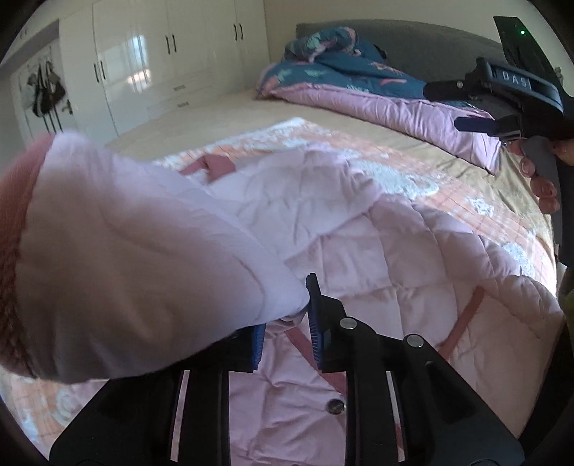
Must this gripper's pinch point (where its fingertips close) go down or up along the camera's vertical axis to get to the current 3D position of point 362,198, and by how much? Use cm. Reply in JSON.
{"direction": "up", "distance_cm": 7.4}

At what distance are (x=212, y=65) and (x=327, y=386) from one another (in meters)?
2.749

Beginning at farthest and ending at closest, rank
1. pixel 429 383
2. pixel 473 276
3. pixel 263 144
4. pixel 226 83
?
pixel 226 83
pixel 263 144
pixel 473 276
pixel 429 383

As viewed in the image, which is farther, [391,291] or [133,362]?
[391,291]

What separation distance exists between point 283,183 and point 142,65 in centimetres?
241.9

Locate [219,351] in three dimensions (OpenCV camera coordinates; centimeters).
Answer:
(-2.2, 4.0, 6.0)

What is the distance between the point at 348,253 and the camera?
0.239 meters

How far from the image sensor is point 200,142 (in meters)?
0.625

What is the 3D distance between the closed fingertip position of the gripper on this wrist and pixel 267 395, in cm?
9.6

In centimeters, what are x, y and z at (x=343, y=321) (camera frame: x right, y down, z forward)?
(2.1, 3.5, 7.5)

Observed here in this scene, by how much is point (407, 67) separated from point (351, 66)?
497mm

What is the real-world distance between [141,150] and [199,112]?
19.63 inches

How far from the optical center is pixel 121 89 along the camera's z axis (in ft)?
4.612

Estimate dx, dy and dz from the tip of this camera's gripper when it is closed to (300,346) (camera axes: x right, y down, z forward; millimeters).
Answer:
(12, 65, 37)

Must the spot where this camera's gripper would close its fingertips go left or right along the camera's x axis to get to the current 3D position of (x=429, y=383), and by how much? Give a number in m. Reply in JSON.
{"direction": "right", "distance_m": 0.041}

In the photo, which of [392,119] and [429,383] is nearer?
[429,383]

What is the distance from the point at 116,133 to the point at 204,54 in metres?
1.271

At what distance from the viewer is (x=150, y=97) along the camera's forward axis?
1.680 metres

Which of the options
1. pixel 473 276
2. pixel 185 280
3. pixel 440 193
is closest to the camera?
pixel 185 280

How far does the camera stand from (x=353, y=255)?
0.779 feet

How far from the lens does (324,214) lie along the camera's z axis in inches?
9.78

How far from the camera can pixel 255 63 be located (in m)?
2.156

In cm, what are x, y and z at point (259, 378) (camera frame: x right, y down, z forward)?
(-2.2, 12.0, 14.6)

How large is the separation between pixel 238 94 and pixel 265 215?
153.9 cm

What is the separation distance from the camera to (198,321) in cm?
6.2

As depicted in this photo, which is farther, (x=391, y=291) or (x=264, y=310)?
(x=391, y=291)

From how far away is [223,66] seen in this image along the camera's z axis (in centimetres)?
195.3
